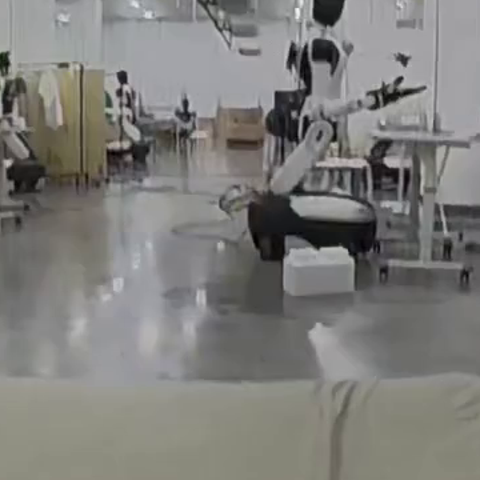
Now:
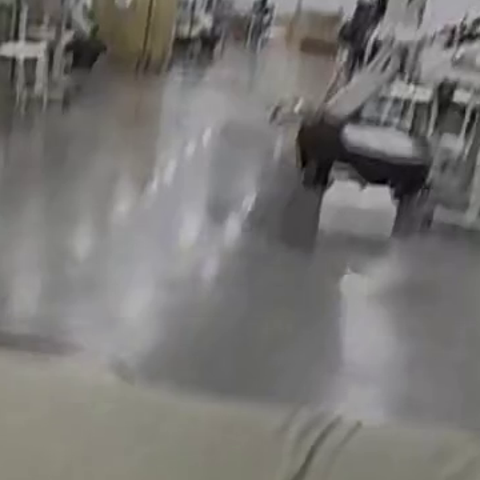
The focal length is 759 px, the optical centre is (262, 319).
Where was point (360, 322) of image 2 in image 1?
[337, 364]
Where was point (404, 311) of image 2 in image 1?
[377, 348]
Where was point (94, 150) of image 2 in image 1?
[47, 266]
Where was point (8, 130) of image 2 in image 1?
out of view
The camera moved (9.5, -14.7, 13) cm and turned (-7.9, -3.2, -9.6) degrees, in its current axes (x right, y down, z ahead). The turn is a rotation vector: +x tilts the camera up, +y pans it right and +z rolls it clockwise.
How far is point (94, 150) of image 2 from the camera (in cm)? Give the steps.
Same point in image 1: (47, 266)
Lens distortion: too large to triangulate
Depth ≈ 432.8 cm
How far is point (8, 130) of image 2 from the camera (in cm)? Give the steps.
Same point in image 1: out of view, so can't triangulate
Depth ≈ 458.9 cm
